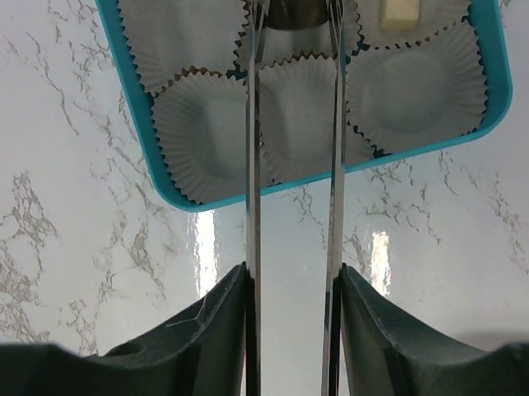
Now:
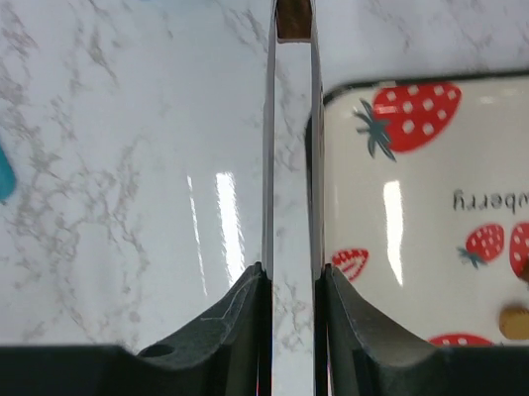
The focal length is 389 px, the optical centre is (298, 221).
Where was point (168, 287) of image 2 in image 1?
out of view
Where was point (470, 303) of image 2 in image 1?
out of view
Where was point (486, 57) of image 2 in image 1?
out of view
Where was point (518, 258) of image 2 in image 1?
out of view
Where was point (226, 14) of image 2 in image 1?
[325, 235]
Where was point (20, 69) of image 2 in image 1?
[30, 260]
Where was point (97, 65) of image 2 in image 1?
[140, 270]
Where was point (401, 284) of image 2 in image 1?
out of view
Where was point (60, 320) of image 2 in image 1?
out of view
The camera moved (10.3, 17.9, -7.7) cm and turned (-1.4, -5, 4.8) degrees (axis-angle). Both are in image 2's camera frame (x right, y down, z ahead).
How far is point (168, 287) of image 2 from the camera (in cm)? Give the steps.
Match in image 1: out of view, so can't triangulate
Depth ≈ 38.8 cm
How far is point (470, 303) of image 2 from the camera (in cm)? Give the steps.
Match in image 1: out of view, so can't triangulate
Depth ≈ 35.0 cm
